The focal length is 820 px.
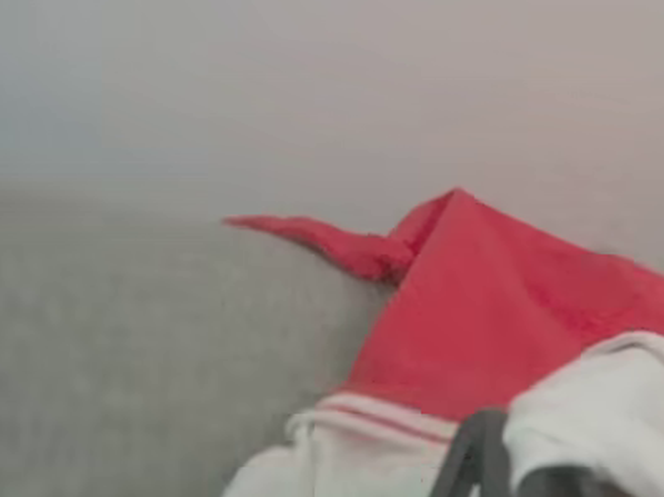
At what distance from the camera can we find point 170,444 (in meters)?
0.224

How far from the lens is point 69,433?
0.720ft

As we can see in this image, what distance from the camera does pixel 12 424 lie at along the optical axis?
21.8 cm

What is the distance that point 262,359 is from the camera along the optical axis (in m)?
0.259
